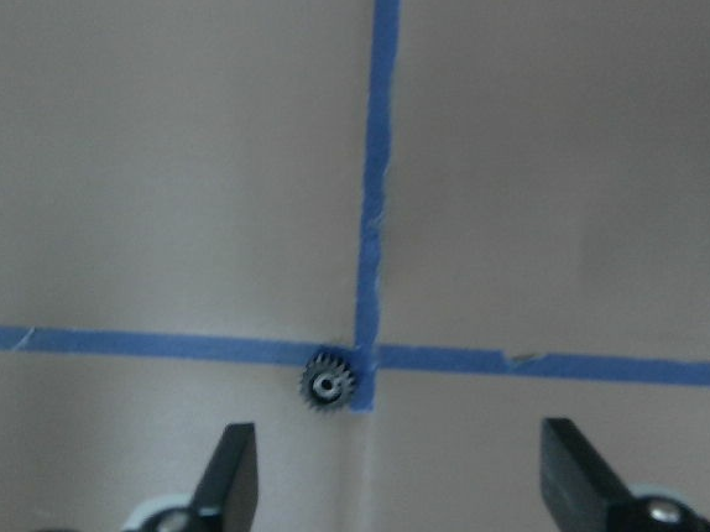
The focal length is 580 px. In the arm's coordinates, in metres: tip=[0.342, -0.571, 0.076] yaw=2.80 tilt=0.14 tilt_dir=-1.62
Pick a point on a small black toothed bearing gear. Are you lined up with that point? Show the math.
Small black toothed bearing gear: at (328, 384)
Where the gripper would land: (391, 379)
Offset right in the picture ≈ -0.026 m
Offset up in the picture ≈ -0.001 m
Picture right, in the arm's axes = (cos(yaw), sin(yaw)) = (cos(2.80), sin(2.80)) = (-0.942, 0.335)
Picture up, in the arm's axes = (-sin(yaw), cos(yaw)) = (-0.335, -0.942)
Move = offset right × picture right + offset up × picture up = -0.026 × (-0.942, 0.335) + (-0.001) × (-0.335, -0.942) = (0.025, -0.008) m
Target = tip + move = (0.342, -0.571) + (0.025, -0.008) = (0.367, -0.579) m
Distance to move = √(0.025² + (-0.008)²) = 0.026 m
Lined up (within 0.02 m)? 0.026 ≥ 0.02, so no
